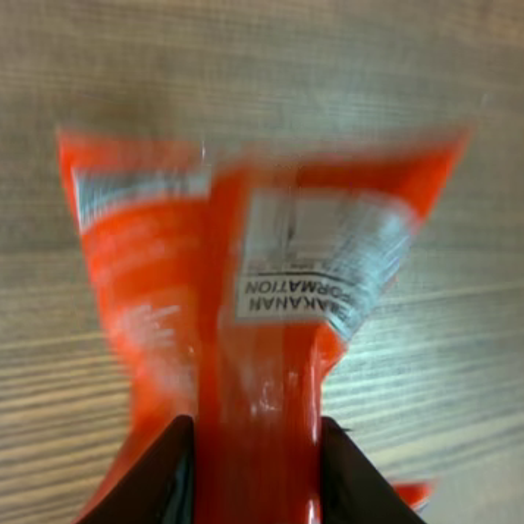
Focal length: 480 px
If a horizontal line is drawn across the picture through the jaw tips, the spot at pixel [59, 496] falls below it.
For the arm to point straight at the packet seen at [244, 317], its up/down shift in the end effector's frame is 23 millimeters up.
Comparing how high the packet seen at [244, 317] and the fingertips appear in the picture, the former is higher.
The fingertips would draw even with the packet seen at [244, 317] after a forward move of 7 millimeters.
